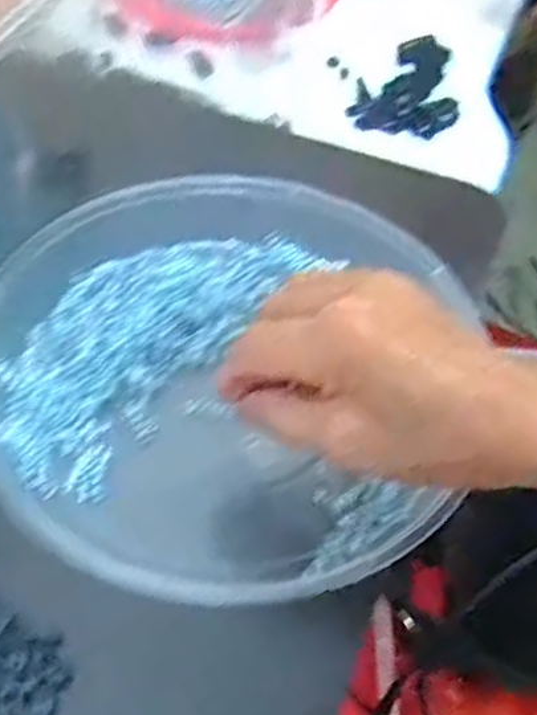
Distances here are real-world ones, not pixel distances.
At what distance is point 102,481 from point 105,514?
0.02 meters

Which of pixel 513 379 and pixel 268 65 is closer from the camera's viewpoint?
pixel 513 379

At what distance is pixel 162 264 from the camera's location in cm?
43.4

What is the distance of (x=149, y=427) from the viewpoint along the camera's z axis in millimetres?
379

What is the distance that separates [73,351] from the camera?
1.285 feet

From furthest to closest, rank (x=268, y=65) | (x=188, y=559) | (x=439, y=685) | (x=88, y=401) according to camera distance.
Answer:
(x=268, y=65) → (x=439, y=685) → (x=88, y=401) → (x=188, y=559)

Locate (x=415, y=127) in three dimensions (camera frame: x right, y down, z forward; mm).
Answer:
(123, -193, 715)

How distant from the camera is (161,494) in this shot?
36.1cm

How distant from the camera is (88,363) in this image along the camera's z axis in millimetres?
389

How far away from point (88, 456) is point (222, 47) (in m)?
0.50

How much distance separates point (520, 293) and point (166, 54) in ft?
1.30

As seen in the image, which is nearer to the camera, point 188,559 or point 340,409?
point 340,409

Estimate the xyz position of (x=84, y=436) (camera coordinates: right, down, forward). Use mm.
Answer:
(-85, 36, 369)

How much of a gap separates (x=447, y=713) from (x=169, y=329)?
12.37 inches

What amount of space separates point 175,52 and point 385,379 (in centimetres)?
56.2

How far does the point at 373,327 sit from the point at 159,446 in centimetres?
14.0

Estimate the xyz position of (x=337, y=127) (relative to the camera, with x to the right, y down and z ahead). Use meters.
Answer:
(0.058, -0.194, 0.716)

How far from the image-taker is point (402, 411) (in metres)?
0.27

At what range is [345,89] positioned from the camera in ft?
2.44

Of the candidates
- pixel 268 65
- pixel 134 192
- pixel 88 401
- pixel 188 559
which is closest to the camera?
pixel 188 559

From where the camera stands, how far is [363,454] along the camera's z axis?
0.921 feet

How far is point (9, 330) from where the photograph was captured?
0.39 metres

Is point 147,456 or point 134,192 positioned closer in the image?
point 147,456
